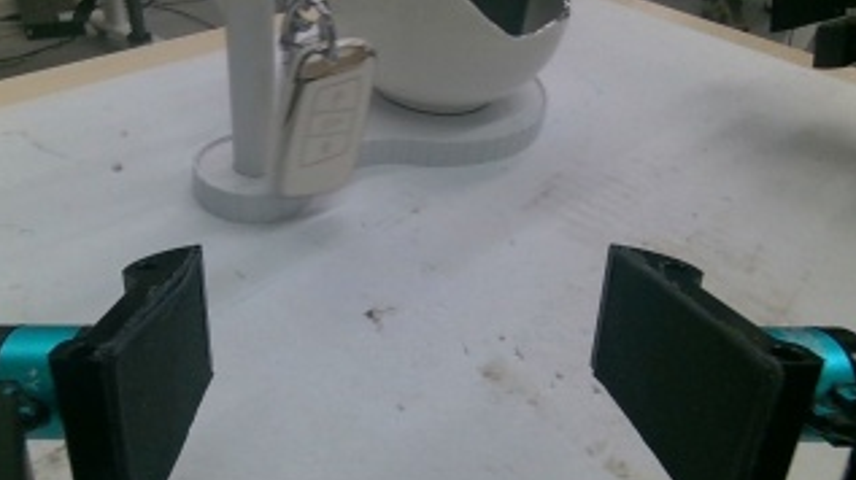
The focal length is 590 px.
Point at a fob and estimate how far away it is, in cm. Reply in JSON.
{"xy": [333, 68], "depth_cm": 22.8}
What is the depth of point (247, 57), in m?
0.24
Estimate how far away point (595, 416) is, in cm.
20.8
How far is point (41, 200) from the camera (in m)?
0.27
